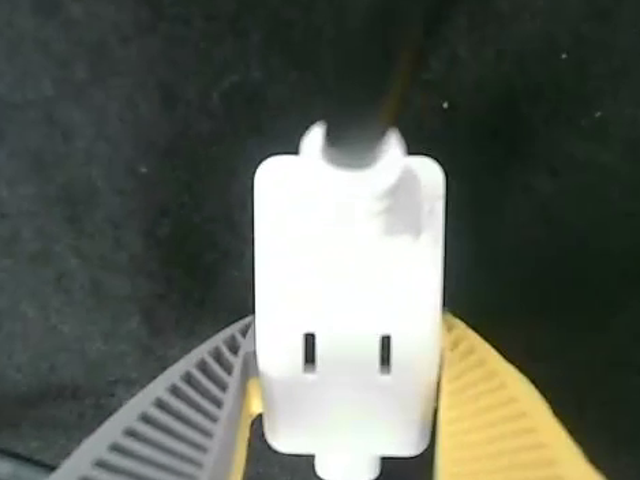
Input: How far away does the surface at (137, 53) sit from the point where this was shot? A rough figure will do. Tell me briefly.
Output: The surface at (137, 53) sits about 0.12 m away.
Input: What's the depth to the surface at (539, 374)? A rough figure will do. Tell me briefly.
Output: 0.13 m, roughly.
Input: For this image, determine the depth of the surface at (208, 295). A rough figure will do. Tell me briefly.
Output: Roughly 0.13 m.
Input: What is the true 3D distance from the surface at (242, 422) to the white outlet socket at (350, 284)? A rough figure will do. Tell me briefly.
Output: Just about 0.03 m.
Input: At what distance from the camera does the white outlet socket at (350, 284) appear? A rough figure will do. Tell me briefly.
Output: Close to 0.11 m.
Input: Please report the distance between the lens and the surface at (242, 235). A rough figure will do. Tell me briefly.
Output: I'd estimate 0.13 m.
